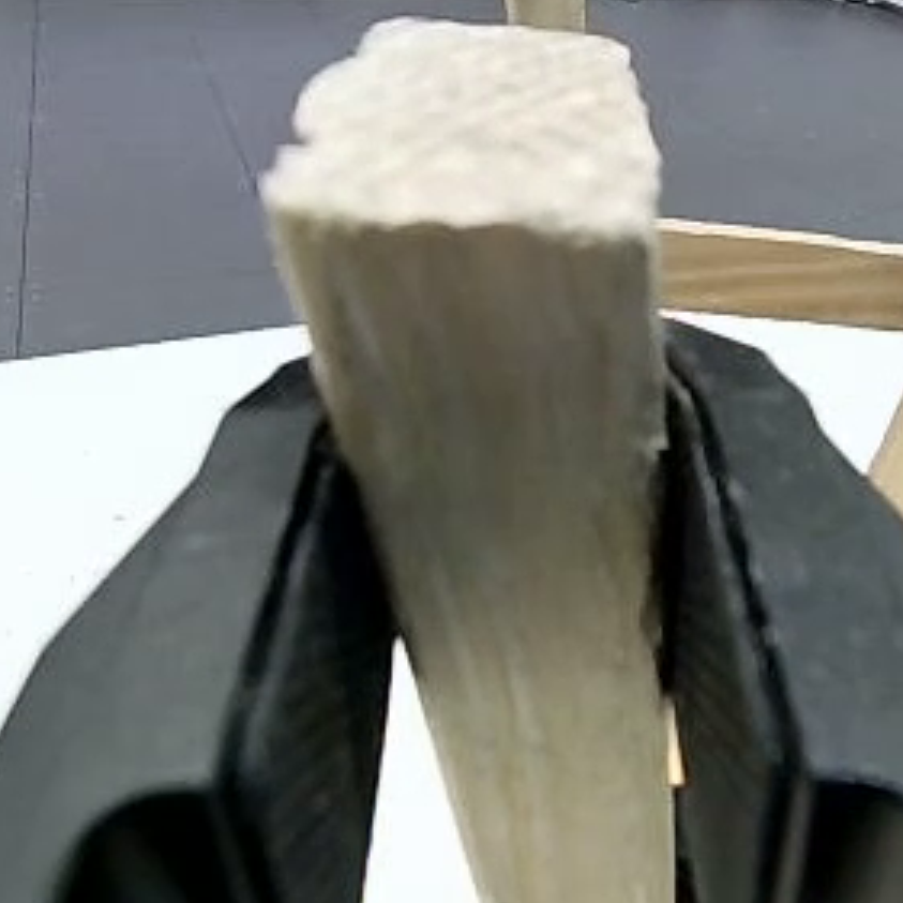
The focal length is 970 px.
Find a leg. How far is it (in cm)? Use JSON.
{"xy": [470, 210], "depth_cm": 6.3}
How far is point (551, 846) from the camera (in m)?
0.096
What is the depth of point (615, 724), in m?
0.086
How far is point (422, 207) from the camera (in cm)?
6.3
